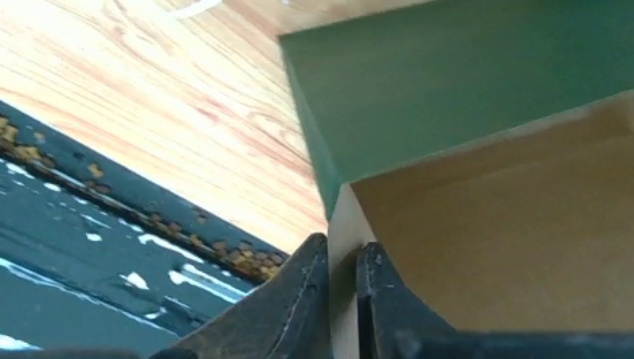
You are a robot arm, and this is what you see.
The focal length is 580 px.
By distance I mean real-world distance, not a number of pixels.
> What's the straight distance from point 77,50 over to point 276,22?
About 12 centimeters apart.
> What's the distance from my viewpoint to point 276,22?
It's roughly 36 centimeters from the lens.
> If you measured straight from point 44,136 to point 546,218 with a ruler, what would you get?
~31 centimeters
> For this image, is point 261,342 less than 10 centimeters away from the camera?
yep
> Estimate the distance from the camera to point 266,46.
That's 37 centimeters.
> Depth to point 497,225, please.
It's roughly 30 centimeters from the lens.
> From where the camera sits, does point 77,50 lie nearer than point 546,218?
nope
